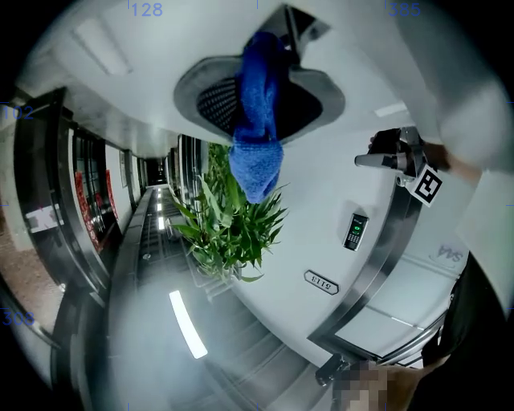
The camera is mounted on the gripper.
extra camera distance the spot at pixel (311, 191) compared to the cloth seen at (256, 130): 59.0 cm
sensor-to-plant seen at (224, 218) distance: 41.1 cm
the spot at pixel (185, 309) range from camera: 136.7 cm
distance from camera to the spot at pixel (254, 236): 64.5 cm
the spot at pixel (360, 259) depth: 50.2 cm
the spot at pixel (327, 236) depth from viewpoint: 63.7 cm
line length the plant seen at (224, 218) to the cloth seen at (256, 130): 36.7 cm
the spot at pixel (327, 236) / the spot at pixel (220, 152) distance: 74.9 cm
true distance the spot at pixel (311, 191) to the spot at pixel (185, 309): 230.4 cm
